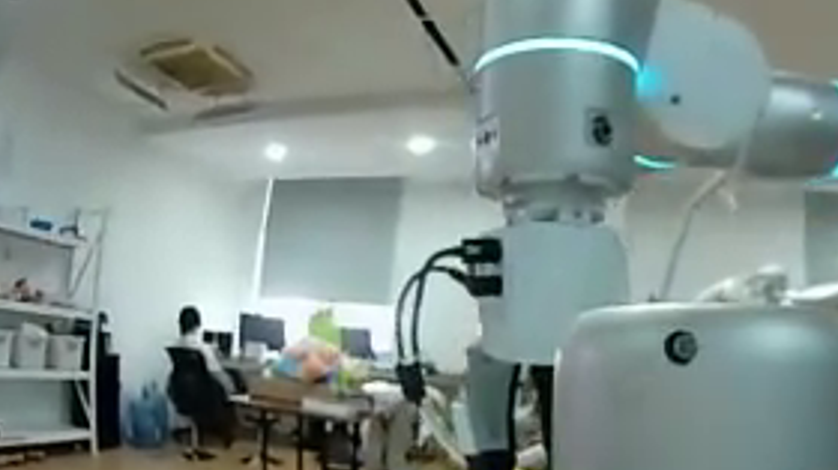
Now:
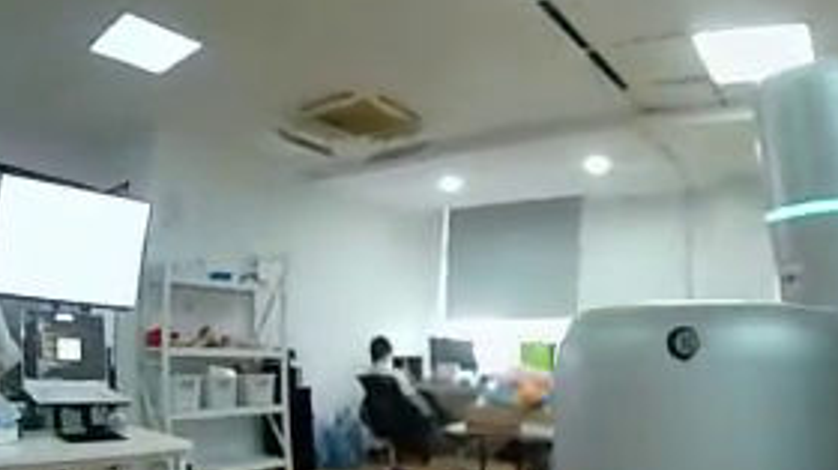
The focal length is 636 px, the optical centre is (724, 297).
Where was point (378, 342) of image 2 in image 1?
[188, 313]
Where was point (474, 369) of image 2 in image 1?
[281, 349]
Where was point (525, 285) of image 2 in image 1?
[339, 267]
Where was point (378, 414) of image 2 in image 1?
[184, 390]
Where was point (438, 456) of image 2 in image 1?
[240, 439]
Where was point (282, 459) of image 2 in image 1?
[87, 431]
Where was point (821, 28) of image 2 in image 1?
hidden
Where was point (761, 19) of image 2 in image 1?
hidden
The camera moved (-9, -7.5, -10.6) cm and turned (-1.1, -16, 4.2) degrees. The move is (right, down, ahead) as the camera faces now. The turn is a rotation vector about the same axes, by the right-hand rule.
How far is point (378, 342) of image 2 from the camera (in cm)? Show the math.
In image 1: (188, 313)
Lens distortion: too large to triangulate
Depth ≈ 490.9 cm
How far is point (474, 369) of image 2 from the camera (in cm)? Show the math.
In image 1: (281, 349)
Lens distortion: too large to triangulate
Depth ≈ 530.3 cm
